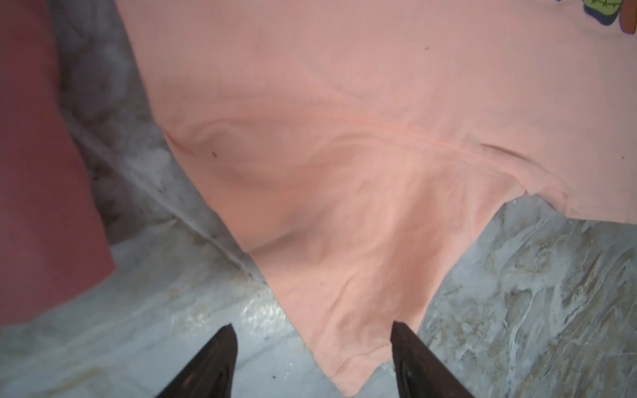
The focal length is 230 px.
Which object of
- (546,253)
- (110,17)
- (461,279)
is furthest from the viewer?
(546,253)

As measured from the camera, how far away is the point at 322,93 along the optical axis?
0.435ft

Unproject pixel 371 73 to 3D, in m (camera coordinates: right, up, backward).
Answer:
(0.032, 0.070, -0.140)

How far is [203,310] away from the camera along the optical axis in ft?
0.41

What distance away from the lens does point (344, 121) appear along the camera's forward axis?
0.14m

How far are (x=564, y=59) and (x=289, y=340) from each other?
28.9 centimetres

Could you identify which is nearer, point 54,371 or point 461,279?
point 54,371

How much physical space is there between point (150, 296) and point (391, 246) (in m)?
0.15

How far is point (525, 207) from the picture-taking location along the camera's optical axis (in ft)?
0.63

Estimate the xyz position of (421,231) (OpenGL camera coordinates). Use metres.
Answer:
(0.073, -0.022, -0.161)

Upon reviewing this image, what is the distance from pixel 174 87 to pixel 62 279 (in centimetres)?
8.8

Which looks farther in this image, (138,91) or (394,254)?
(394,254)

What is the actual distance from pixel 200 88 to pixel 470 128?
174 millimetres

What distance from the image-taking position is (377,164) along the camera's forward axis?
0.479ft

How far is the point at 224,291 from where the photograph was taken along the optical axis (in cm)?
12.7

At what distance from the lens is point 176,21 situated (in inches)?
4.38

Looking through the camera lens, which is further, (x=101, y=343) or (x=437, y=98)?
(x=437, y=98)

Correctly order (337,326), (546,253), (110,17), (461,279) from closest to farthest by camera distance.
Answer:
(110,17) < (337,326) < (461,279) < (546,253)

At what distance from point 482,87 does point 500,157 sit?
0.05 metres

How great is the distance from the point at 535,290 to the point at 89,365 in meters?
0.33

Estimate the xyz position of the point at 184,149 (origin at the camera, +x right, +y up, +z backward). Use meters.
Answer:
(-0.069, 0.023, -0.116)

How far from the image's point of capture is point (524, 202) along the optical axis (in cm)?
19.0

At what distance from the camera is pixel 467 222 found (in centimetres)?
17.2
